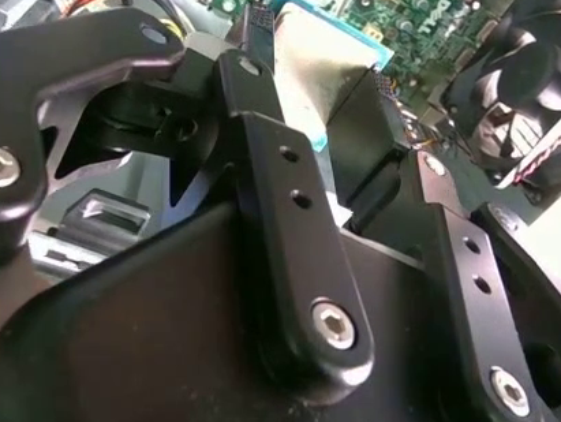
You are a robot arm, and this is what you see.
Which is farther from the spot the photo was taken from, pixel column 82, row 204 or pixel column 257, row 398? pixel column 82, row 204
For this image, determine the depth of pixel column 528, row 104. 26.9 cm
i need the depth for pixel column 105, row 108 10.5 cm
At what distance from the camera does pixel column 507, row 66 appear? 28.6 cm
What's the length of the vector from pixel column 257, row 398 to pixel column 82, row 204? 21.3 cm
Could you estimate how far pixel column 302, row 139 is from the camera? 9.8 cm
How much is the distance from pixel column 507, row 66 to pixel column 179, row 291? 26.9 cm
